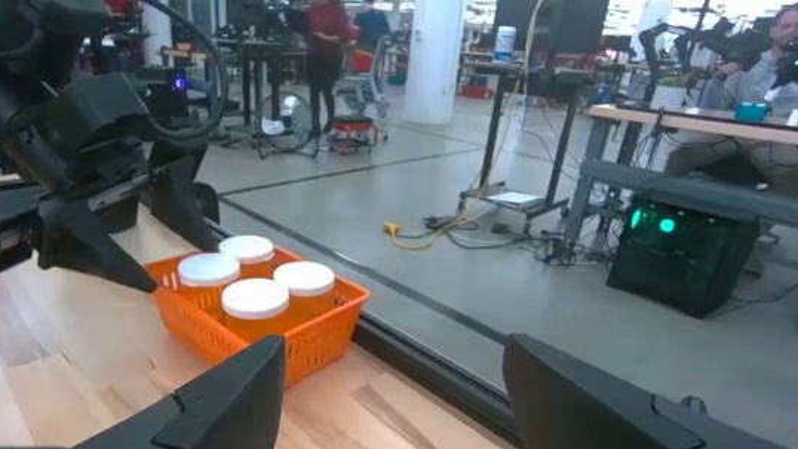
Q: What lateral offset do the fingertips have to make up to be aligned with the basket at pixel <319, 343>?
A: 33 millimeters to the left.
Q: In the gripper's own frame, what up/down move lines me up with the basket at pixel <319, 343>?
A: 113 millimeters down.
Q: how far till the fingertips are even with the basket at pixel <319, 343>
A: ~207 millimeters.
